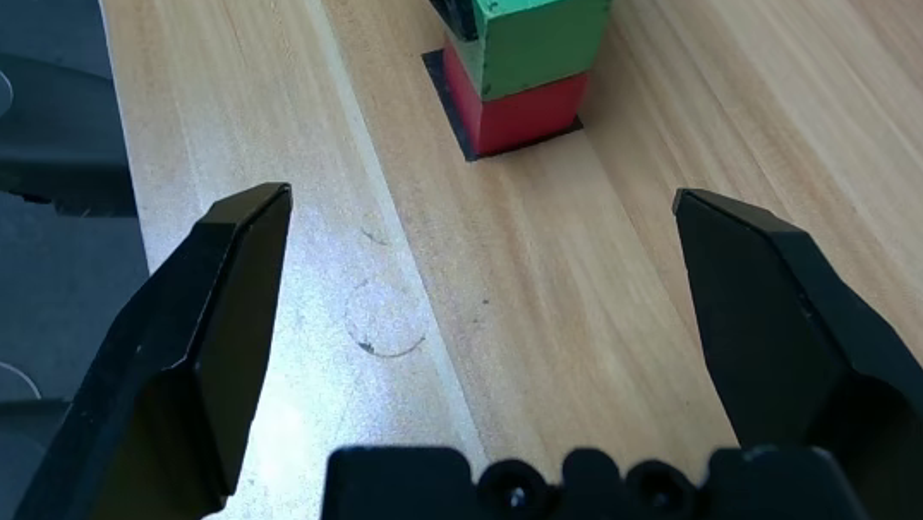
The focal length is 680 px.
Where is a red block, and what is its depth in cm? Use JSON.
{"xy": [522, 117], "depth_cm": 24.6}
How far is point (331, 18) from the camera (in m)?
0.292
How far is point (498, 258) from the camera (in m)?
0.242
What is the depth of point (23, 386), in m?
0.938
